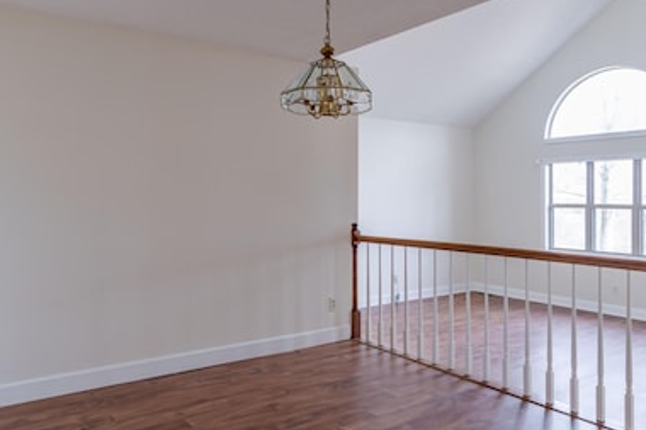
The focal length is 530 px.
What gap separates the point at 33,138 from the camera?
318 cm

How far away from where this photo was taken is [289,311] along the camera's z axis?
434cm

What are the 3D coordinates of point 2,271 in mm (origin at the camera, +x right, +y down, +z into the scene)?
(-1894, 324, 3140)

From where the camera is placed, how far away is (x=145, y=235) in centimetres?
362

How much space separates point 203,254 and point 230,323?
0.58 m

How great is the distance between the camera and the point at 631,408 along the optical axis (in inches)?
115

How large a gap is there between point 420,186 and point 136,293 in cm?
448

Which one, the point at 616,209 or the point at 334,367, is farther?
the point at 616,209

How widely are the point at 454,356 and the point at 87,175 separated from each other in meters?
3.13

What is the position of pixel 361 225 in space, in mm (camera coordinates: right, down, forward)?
(468, 110, 6453)

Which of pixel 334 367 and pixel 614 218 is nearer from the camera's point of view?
pixel 334 367

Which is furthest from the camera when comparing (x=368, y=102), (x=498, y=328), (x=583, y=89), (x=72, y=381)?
(x=583, y=89)

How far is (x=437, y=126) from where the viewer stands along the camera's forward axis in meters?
7.30

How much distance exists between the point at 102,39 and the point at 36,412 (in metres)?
2.31

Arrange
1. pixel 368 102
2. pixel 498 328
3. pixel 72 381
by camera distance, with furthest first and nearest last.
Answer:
pixel 498 328
pixel 72 381
pixel 368 102

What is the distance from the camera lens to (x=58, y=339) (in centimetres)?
334

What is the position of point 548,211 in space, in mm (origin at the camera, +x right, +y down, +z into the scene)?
(2946, -59, 6911)

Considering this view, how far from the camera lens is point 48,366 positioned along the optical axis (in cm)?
332

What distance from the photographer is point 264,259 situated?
418cm

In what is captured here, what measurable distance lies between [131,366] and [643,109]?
5932mm

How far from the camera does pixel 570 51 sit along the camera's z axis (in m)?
6.51

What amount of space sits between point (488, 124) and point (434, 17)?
4507 mm

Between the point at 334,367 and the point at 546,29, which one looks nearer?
the point at 334,367
